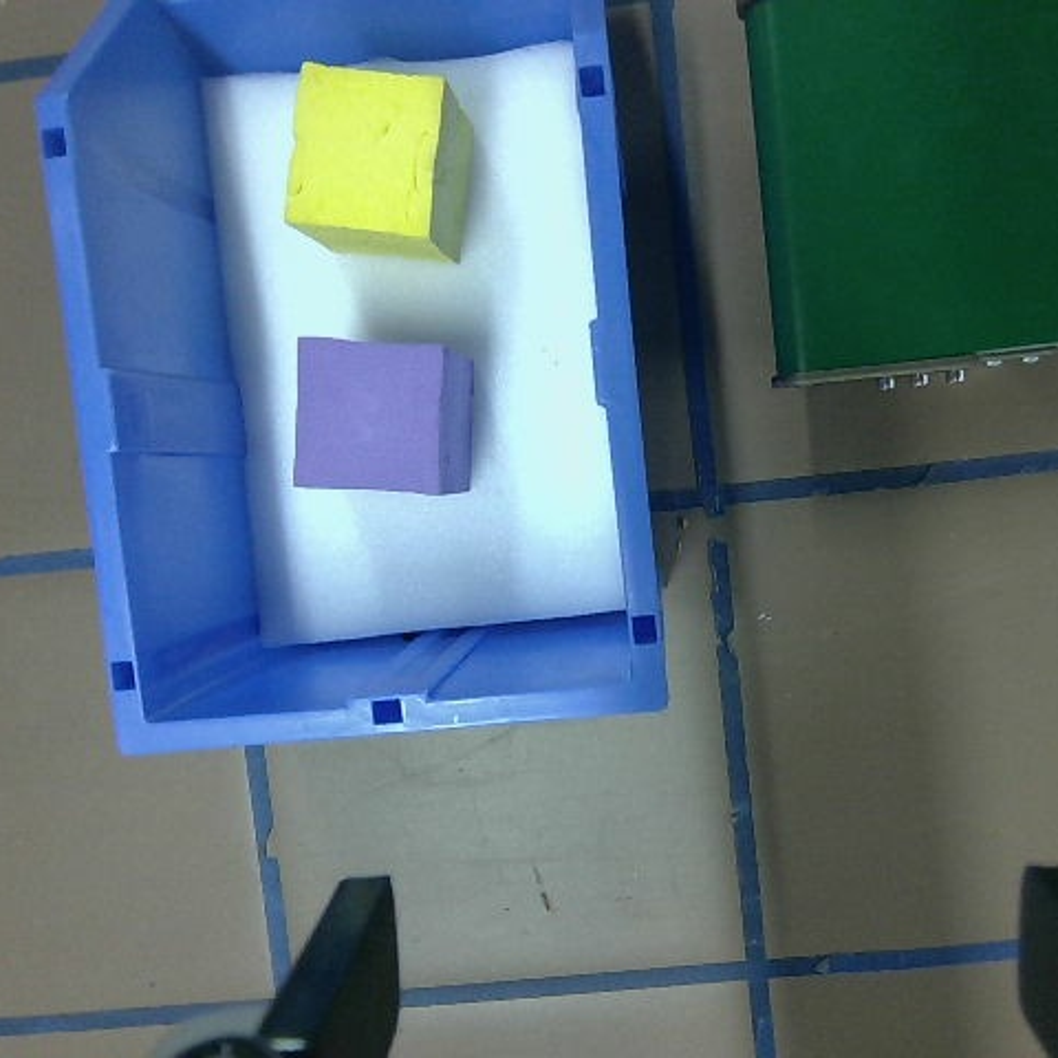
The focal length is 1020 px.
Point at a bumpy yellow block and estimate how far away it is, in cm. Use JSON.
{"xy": [382, 159], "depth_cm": 39.9}
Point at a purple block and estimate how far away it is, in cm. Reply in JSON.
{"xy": [382, 408], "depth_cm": 41.0}
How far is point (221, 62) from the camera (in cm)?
45.4
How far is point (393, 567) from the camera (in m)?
0.48
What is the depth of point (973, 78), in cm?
41.1
